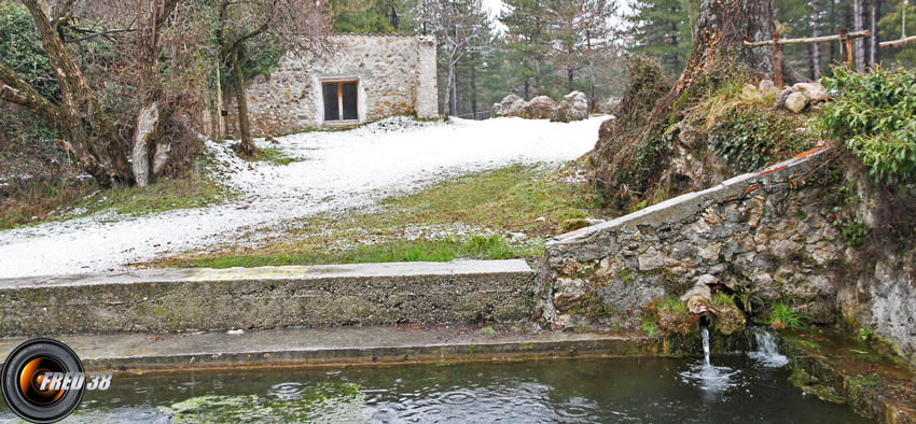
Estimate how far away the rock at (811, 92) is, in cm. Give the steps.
Endpoints: (792, 89), (827, 90)
Real size ≈ 35.3 cm
Size in pixels = √((827 - 792)² + (90 - 89)²) = 35 px
Focal length ≈ 580 px
Depth = focal length × real size / size in pixels = 580 × 35.3 / 35 = 585.0 cm
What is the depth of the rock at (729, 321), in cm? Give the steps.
Endpoints: (712, 321), (746, 321)
Real size ≈ 25.5 cm
Size in pixels = 746 - 712 = 34 px
Depth = focal length × real size / size in pixels = 580 × 25.5 / 34 = 435.0 cm
